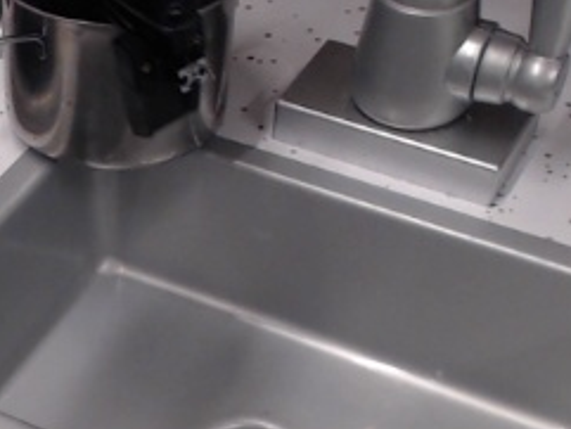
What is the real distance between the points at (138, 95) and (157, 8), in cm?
3.6
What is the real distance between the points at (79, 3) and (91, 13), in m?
0.008
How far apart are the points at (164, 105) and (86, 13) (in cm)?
5.6
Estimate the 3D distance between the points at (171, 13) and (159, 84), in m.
0.033
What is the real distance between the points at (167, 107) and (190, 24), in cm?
6.0
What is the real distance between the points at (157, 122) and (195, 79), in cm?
4.0
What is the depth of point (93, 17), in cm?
54.3
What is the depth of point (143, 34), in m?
0.475
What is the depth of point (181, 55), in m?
0.468
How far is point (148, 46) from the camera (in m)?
0.472
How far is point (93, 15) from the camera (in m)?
0.542
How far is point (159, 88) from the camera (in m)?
0.488
